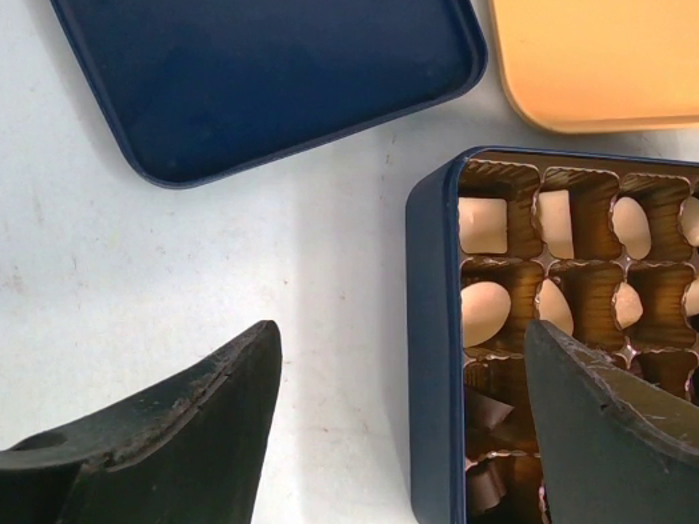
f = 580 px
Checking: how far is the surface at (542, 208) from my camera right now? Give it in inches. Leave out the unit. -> 11.0
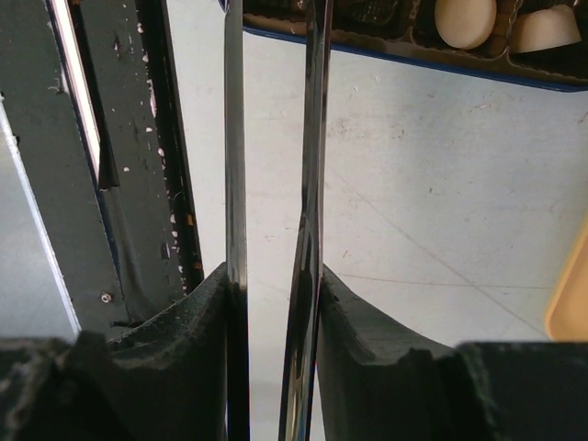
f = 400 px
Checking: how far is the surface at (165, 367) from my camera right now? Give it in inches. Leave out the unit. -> 2.4
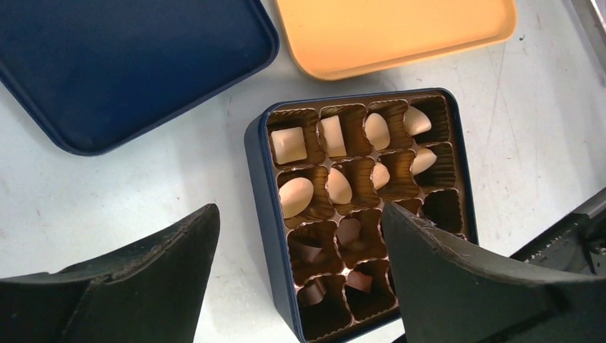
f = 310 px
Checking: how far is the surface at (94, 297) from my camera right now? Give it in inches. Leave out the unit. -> 2.4
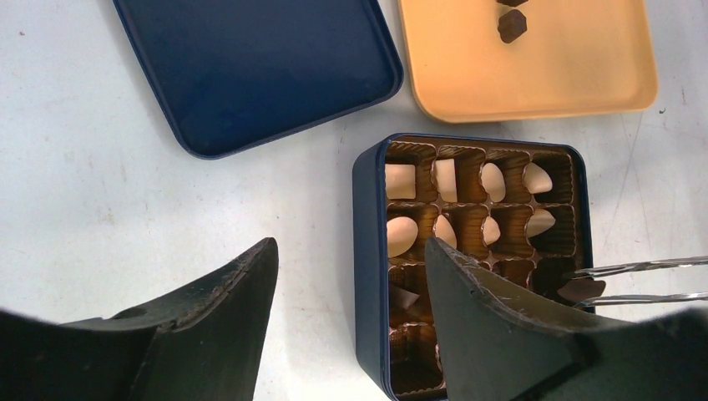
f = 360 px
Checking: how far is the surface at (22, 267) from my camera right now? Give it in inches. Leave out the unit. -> 8.6
